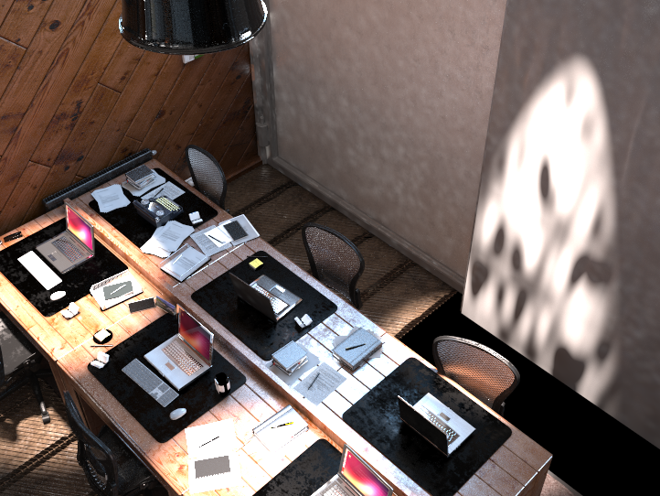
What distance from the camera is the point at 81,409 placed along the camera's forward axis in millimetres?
5672

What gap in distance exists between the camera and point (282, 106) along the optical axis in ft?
24.8

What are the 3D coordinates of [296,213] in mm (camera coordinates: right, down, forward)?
(-312, -323, 7628)

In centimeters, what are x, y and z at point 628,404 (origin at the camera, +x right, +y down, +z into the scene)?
(208, 109, 561)

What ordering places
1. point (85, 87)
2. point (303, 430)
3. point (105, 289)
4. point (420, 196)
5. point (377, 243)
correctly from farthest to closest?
1. point (377, 243)
2. point (420, 196)
3. point (85, 87)
4. point (105, 289)
5. point (303, 430)

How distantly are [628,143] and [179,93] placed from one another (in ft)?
13.0

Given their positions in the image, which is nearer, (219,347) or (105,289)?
(219,347)

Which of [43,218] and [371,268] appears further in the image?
[371,268]

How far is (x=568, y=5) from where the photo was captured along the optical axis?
4375 millimetres

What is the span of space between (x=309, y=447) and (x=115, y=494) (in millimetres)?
1186

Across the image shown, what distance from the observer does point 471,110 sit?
228 inches

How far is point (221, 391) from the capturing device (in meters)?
5.19

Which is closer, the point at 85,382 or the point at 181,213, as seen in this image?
the point at 85,382

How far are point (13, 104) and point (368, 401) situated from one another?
10.9 ft

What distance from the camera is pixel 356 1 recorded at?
6.10m

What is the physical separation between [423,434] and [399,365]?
1.95ft

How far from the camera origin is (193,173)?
22.3ft

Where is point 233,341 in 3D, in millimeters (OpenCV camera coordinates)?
(-638, 620, 5432)

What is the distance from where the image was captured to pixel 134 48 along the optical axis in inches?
254

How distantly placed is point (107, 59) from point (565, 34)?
3564 mm

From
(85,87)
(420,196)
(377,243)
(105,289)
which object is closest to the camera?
(105,289)

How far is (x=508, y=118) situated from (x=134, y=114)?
324cm

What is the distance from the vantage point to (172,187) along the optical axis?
6728 mm
